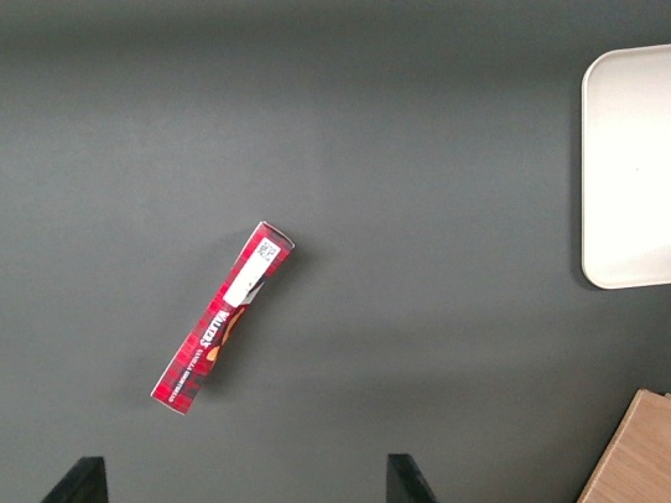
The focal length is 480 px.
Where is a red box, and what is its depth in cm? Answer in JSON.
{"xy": [223, 319], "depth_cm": 49.7}
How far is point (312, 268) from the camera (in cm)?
55.8
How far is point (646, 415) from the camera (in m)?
0.556
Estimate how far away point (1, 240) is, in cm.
55.4
